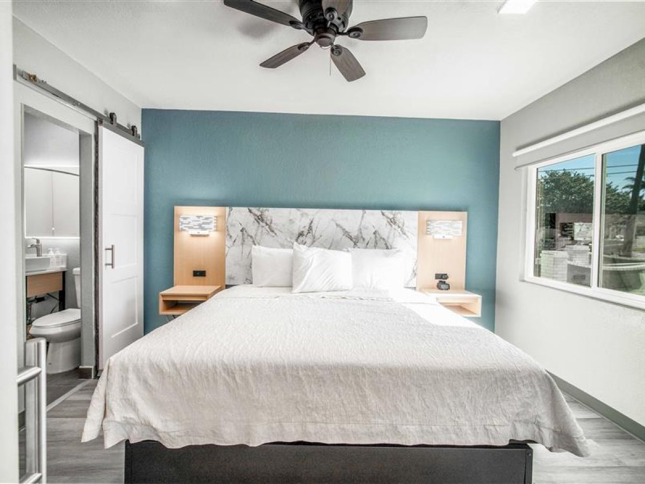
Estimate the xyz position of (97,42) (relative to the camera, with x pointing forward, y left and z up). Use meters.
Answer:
(2.34, 1.56, 1.38)

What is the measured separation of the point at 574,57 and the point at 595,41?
0.69 ft

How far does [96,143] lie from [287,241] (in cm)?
192

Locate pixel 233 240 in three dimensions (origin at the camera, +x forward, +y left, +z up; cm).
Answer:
(363, 96, 2)

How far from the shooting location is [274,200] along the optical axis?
12.2 feet

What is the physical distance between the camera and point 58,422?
2207 mm

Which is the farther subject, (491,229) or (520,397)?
(491,229)

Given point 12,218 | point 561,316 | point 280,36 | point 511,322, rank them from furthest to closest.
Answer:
point 511,322 → point 561,316 → point 280,36 → point 12,218

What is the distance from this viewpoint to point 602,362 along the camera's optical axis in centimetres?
243

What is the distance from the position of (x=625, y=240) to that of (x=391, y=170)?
2.08 meters

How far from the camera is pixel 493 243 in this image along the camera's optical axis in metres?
3.83

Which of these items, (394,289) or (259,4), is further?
(394,289)

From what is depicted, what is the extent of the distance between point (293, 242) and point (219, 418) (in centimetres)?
229

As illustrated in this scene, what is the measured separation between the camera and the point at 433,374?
60.1 inches

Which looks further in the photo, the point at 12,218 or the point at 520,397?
the point at 520,397

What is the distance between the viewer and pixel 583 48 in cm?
229

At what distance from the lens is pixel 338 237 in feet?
12.0

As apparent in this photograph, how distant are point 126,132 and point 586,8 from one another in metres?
3.65

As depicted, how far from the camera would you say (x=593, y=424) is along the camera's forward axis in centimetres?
233

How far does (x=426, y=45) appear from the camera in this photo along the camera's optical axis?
2.30 m

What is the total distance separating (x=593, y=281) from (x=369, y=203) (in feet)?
6.82

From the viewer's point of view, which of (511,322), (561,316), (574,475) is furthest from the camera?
(511,322)

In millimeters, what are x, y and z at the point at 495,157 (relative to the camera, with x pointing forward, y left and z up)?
(3787, -1940, 947)
